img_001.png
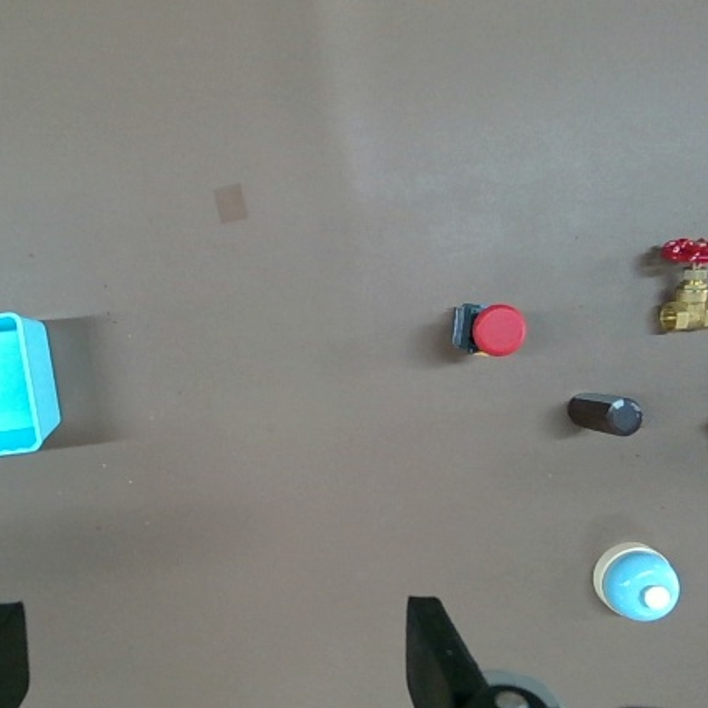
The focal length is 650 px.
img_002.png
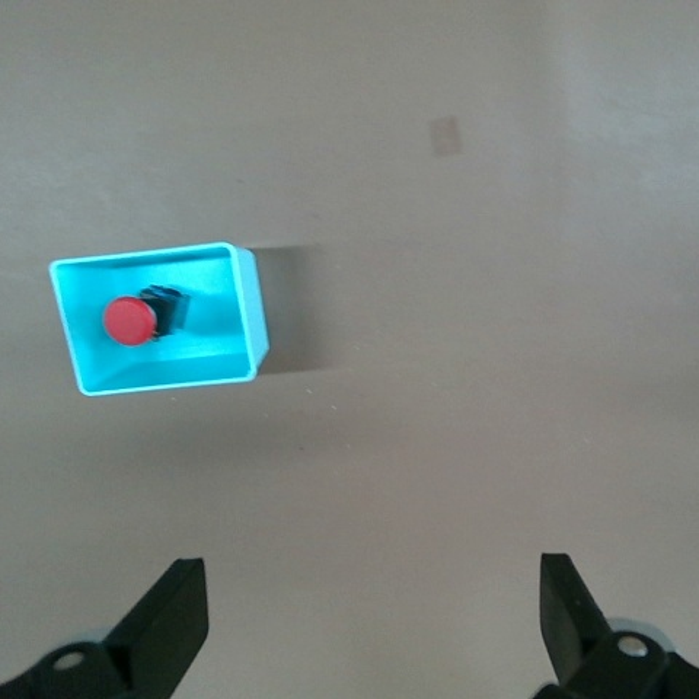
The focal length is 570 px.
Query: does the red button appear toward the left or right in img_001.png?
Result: Right.
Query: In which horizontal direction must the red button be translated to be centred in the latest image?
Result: Right.
